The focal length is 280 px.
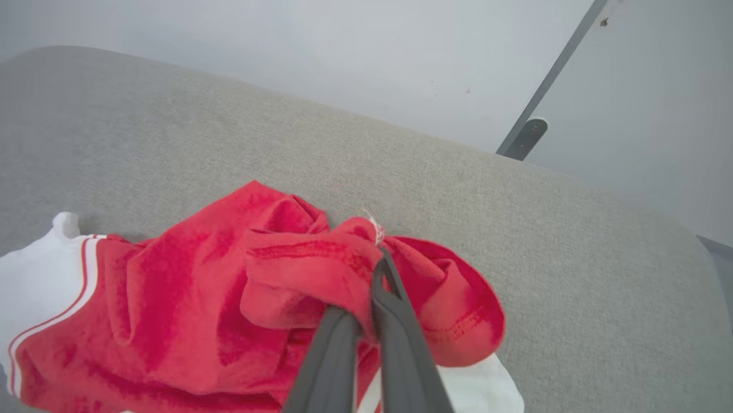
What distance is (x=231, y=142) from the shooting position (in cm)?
33.3

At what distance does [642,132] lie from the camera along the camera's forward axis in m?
0.523

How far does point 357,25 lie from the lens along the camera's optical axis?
45.2 cm

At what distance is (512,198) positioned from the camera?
329 mm

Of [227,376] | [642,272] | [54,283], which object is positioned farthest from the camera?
[642,272]

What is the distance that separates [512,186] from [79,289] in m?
0.444

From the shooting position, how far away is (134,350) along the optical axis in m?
0.188

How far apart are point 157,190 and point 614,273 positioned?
1.612 feet

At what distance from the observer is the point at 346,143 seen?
0.350 m

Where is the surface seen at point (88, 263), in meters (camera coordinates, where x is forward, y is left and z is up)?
(0.235, 0.238, -0.049)

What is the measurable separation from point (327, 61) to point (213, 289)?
1.512 ft

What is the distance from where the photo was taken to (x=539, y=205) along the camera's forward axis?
329mm

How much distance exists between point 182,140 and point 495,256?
1.222ft

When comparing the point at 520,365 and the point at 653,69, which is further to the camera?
the point at 653,69

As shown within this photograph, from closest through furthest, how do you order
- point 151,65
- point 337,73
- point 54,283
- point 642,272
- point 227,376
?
point 227,376, point 54,283, point 642,272, point 151,65, point 337,73

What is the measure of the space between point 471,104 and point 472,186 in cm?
24.8

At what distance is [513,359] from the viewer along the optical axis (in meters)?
0.239

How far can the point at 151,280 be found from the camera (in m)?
0.204

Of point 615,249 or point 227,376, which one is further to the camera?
point 615,249

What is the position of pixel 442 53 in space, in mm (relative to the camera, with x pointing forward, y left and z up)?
(450, -124, 244)

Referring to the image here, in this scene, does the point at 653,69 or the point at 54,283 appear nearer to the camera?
the point at 54,283

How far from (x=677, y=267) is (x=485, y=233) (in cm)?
24.2

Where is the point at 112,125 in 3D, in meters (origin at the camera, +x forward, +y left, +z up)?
(0.339, 0.311, 0.099)
